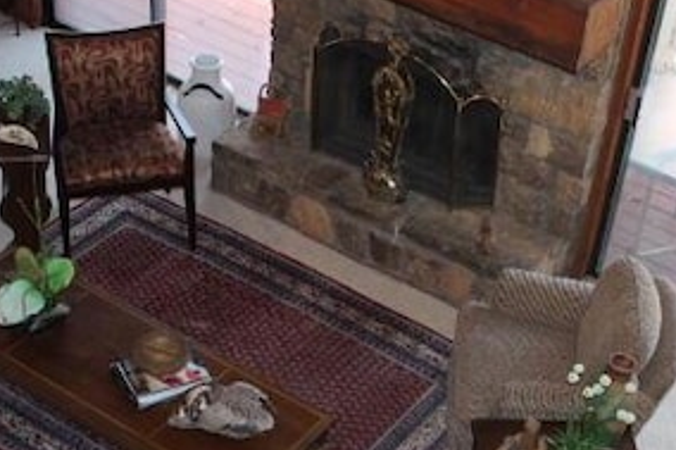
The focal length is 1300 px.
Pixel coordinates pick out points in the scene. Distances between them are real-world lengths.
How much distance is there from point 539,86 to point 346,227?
4.43ft

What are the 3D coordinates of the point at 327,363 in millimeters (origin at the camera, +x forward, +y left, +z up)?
(6518, 53, -693)

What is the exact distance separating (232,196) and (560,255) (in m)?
1.99

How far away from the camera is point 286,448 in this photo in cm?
539

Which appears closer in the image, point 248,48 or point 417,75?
point 417,75

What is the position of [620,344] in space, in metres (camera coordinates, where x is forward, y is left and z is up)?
(5.32, -1.17, -0.49)

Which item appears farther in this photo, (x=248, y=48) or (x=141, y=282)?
(x=248, y=48)

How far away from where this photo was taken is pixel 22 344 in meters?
5.79

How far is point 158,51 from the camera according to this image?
7.18m

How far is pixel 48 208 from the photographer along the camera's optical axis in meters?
7.10

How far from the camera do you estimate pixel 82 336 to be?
19.2ft

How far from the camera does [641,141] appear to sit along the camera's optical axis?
6.66m

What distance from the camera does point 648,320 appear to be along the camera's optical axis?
5340 mm

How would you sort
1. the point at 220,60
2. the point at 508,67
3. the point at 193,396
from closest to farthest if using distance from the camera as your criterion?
the point at 193,396
the point at 508,67
the point at 220,60

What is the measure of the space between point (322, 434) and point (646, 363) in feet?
4.58

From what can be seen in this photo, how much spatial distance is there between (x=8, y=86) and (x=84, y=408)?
209 cm

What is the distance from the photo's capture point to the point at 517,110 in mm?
6577

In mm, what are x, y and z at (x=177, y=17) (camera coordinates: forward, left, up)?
(8827, 1061, 1366)

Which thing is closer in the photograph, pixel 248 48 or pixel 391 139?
pixel 391 139

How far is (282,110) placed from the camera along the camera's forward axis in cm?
739

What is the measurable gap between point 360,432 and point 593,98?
1.95m

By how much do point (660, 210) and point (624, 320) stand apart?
7.11 ft

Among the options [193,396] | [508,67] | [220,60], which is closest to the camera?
[193,396]
